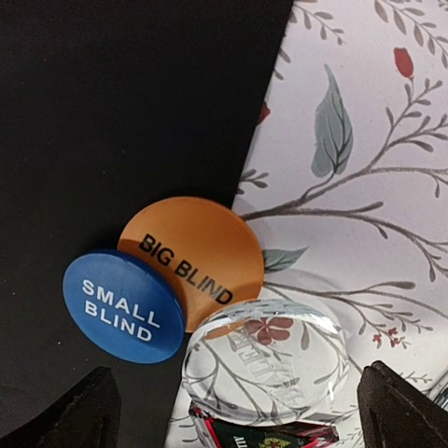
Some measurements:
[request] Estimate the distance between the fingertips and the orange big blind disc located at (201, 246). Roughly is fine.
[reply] 5 cm
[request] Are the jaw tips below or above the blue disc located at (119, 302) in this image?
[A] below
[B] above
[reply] A
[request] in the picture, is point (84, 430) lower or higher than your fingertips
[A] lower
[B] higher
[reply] A
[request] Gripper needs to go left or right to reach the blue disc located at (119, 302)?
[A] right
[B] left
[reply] B
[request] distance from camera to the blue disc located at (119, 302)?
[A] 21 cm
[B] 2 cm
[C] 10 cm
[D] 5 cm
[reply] C
